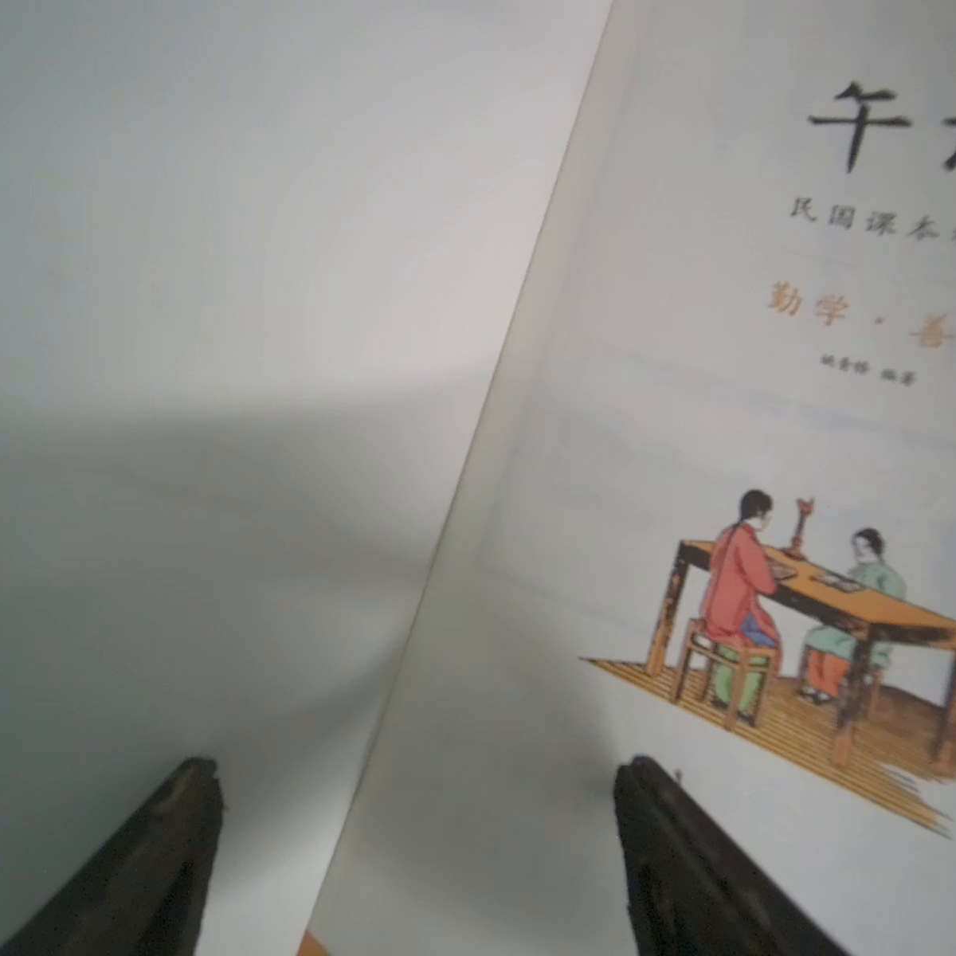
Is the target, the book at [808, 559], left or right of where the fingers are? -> right
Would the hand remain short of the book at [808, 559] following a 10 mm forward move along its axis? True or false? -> true
